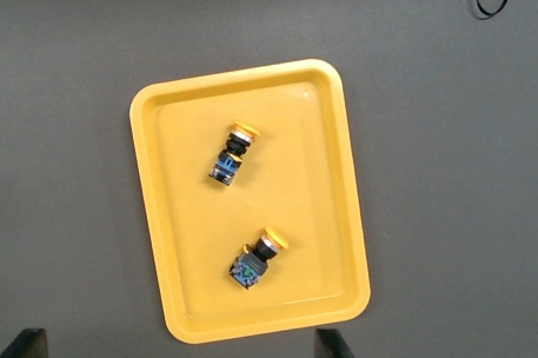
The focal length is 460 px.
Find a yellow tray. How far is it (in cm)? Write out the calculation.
Position in the image: (294, 185)
Opposite edges: (231, 72), (271, 331)
Span in pixels = sqrt((271 - 231)^2 + (331 - 72)^2) = 262 px
True span ≈ 33.0 cm
Depth = focal length * true span / span in pixels = 460 * 33.0 / 262 = 57.9 cm
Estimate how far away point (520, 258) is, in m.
0.597
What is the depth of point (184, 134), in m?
0.592
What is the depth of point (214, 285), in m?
0.608
